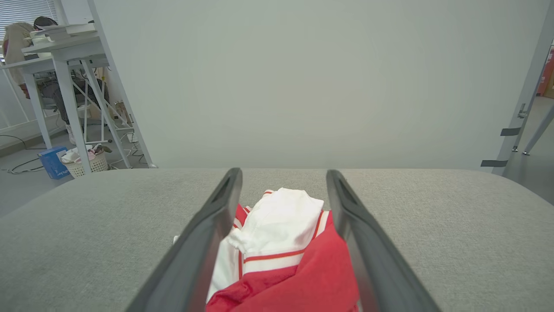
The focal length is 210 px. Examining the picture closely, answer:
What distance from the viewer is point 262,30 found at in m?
0.547

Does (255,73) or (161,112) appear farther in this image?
(161,112)

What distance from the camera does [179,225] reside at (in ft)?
1.067

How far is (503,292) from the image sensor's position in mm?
197

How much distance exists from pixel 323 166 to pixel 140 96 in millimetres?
669

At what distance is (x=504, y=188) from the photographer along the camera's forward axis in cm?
35.5

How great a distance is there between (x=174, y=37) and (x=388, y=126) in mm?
661

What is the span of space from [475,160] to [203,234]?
0.751m

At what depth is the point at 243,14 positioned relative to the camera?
54.1 centimetres

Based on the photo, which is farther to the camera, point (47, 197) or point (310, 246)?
point (47, 197)

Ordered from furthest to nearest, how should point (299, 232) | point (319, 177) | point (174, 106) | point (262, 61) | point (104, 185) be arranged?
1. point (174, 106)
2. point (262, 61)
3. point (104, 185)
4. point (319, 177)
5. point (299, 232)

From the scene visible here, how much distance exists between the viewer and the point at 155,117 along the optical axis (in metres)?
0.761

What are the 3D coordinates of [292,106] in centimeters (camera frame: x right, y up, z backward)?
(4.8, 14.0, -61.8)

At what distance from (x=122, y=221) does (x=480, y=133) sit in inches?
32.34

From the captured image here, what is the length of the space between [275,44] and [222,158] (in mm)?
415

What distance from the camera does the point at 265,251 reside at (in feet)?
0.664

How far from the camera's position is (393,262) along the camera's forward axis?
0.200 ft

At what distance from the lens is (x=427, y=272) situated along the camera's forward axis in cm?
22.6

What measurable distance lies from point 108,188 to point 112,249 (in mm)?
228

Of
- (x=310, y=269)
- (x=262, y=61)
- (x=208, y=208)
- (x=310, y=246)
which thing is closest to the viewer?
(x=208, y=208)

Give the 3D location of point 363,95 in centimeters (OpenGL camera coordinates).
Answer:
(23.0, 15.8, -55.9)

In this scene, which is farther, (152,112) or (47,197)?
(152,112)

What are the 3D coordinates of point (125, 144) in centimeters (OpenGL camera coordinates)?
(-139.2, 9.4, -193.5)
